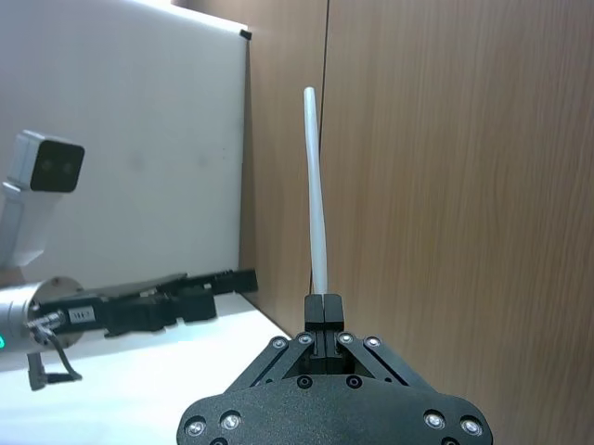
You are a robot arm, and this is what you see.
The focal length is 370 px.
The point at (389, 208) appears at a camera distance of 50.2 cm.
The distance from the camera to the straw near (316, 185) is 18.3 cm.
The distance from the camera to the point at (543, 218) is 33.0 cm.
The point at (493, 50) sits 36.7 cm from the camera.
The point at (75, 201) sits 78.7 cm from the camera.
Looking through the camera, the point at (207, 316) is about 25.4 cm away.
Straight-line distance, the point at (294, 349) to the straw near (316, 185): 8.4 cm.
